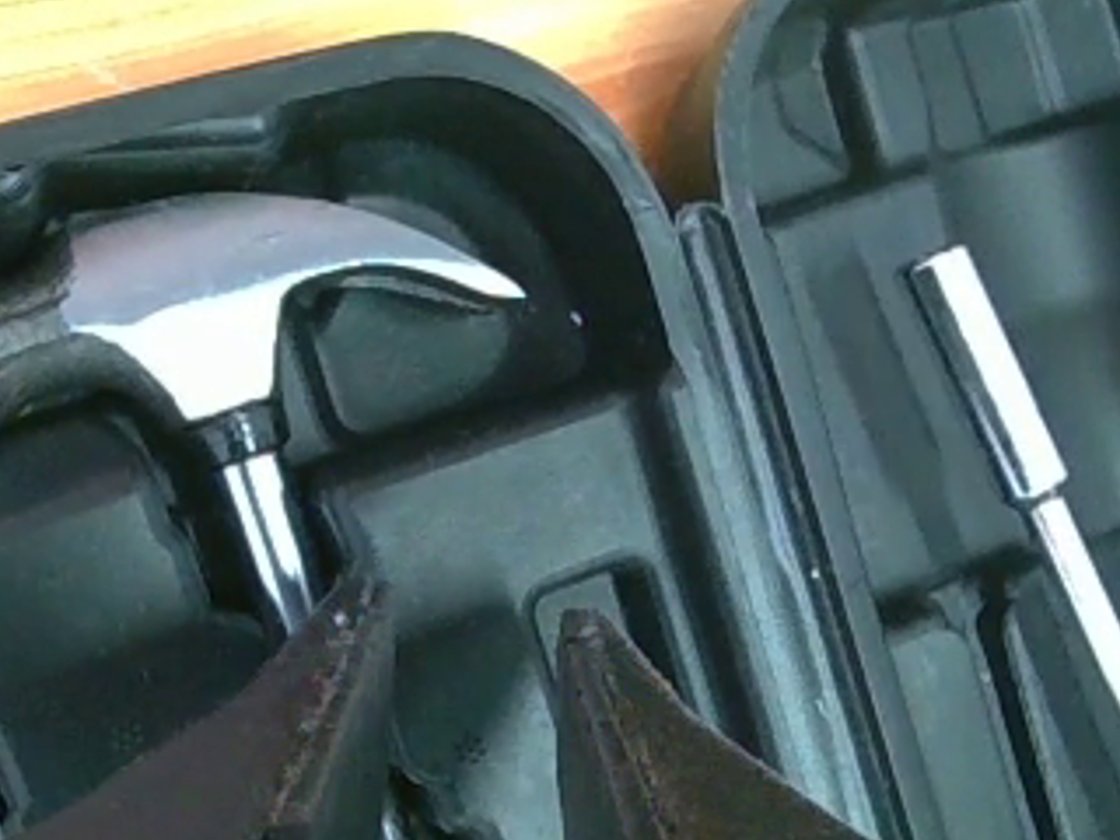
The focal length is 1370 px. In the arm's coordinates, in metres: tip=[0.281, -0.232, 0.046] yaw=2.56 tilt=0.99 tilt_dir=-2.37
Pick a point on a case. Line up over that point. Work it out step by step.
Case: pixel (509, 502)
Going straight down, the gripper lands at: (443, 626)
Error right in the picture ≈ 0.007 m
Error up in the picture ≈ 0.014 m
Picture right, in the arm's axes = (cos(yaw), sin(yaw)) = (cos(2.56), sin(2.56)) = (-0.836, 0.549)
Picture up, in the arm's axes = (-sin(yaw), cos(yaw)) = (-0.549, -0.836)
Move = error right × picture right + error up × picture up = 0.007 × (-0.836, 0.549) + 0.014 × (-0.549, -0.836) = (-0.014, -0.008) m
Target = tip + move = (0.281, -0.232) + (-0.014, -0.008) = (0.267, -0.240) m
Length of the move = √((-0.014)² + (-0.008)²) = 0.016 m
Lined up to begin with (within 0.02 m)? 0.016 < 0.02, so yes
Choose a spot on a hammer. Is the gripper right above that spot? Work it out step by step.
Hammer: pixel (194, 327)
Going straight down, the gripper lands at: (443, 626)
Error right in the picture ≈ -0.030 m
Error up in the picture ≈ 0.033 m
Picture right, in the arm's axes = (cos(yaw), sin(yaw)) = (cos(2.56), sin(2.56)) = (-0.836, 0.549)
Picture up, in the arm's axes = (-sin(yaw), cos(yaw)) = (-0.549, -0.836)
Move = error right × picture right + error up × picture up = -0.030 × (-0.836, 0.549) + 0.033 × (-0.549, -0.836) = (0.007, -0.044) m
Target = tip + move = (0.281, -0.232) + (0.007, -0.044) = (0.288, -0.276) m
Length of the move = √(0.007² + (-0.044)²) = 0.045 m
Lined up (within 0.02 m)? 0.045 ≥ 0.02, so no
